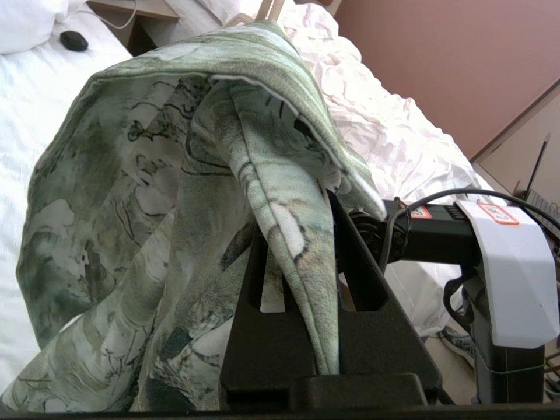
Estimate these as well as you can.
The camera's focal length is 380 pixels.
Give me the depth of pixel (555,77). Give it in metres. Format: JSON
Answer:
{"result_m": 2.67}
Estimate the distance between the camera and pixel (479,68). Give it in metres. Format: JSON
Answer:
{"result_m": 2.80}
For this image, determine the depth of pixel (460,24). Give it in metres. Format: JSON
Answer:
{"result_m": 2.73}
Distance from camera: which is greater, pixel (6,39) or pixel (424,146)? Format: JSON
Answer:
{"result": "pixel (424,146)"}
Give me the depth of pixel (425,301). Give it in metres. Format: JSON
Answer:
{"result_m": 1.19}
